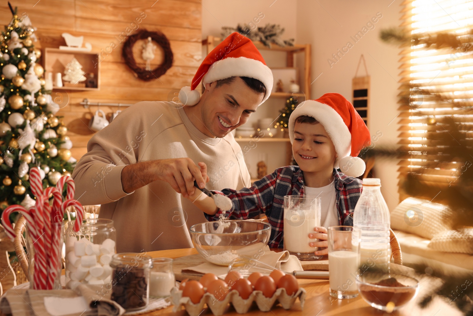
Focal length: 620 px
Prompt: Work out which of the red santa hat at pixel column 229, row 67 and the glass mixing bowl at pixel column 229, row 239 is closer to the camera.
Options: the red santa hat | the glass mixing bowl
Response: the glass mixing bowl

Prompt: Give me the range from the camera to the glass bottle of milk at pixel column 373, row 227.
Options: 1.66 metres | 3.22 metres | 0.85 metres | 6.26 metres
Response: 1.66 metres

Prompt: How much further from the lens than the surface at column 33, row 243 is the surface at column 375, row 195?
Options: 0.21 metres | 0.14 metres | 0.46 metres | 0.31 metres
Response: 0.31 metres

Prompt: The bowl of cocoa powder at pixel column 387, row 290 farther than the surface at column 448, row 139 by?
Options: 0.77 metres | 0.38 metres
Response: 0.38 metres

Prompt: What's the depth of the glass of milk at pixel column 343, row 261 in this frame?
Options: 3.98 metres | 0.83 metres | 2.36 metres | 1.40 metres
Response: 1.40 metres

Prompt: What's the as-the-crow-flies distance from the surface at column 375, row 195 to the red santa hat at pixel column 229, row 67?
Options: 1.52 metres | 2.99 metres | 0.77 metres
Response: 0.77 metres

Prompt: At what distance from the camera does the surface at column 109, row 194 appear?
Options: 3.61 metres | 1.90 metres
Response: 1.90 metres

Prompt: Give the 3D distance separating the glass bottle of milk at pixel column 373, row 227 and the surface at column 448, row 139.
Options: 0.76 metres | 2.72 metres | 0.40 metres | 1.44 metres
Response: 0.76 metres

